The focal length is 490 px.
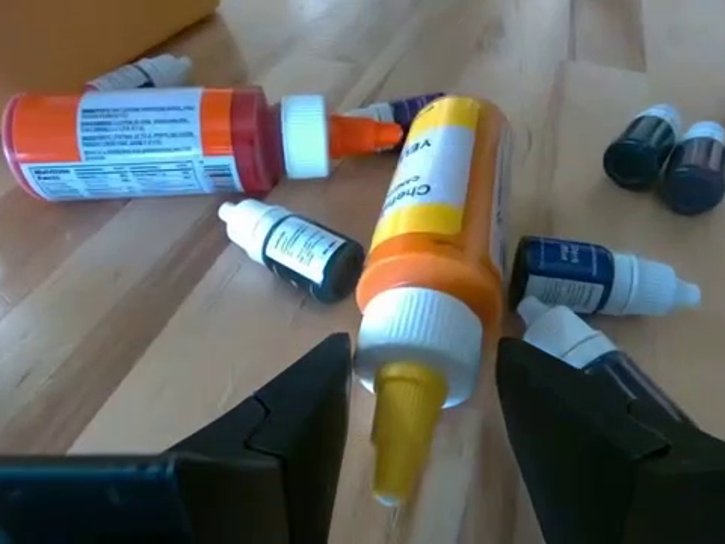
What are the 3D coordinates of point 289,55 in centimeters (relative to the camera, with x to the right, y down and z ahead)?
(-3.8, -11.4, 26.0)

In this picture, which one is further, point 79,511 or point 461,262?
point 461,262

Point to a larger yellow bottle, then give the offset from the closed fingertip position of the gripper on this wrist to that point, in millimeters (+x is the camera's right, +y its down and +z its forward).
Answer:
(440, 227), offset (1, -30, 0)

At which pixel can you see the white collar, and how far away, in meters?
(417, 336), 0.095 meters

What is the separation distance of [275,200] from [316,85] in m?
0.088

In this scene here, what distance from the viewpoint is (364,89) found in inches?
9.20

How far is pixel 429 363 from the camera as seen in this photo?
9.5 cm

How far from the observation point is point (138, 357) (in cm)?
13.4

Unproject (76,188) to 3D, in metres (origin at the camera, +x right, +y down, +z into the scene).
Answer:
(-0.096, -0.028, 0.168)

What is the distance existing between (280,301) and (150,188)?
6.3 cm

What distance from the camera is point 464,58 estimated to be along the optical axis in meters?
0.256

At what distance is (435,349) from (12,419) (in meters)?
0.105

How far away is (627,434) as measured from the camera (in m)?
0.063

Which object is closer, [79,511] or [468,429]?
[79,511]

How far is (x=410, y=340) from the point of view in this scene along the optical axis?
3.72 inches

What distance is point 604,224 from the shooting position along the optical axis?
0.548ft

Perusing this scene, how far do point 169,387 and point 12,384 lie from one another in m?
0.040

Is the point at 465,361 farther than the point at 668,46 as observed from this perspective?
No

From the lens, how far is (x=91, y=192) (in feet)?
0.558
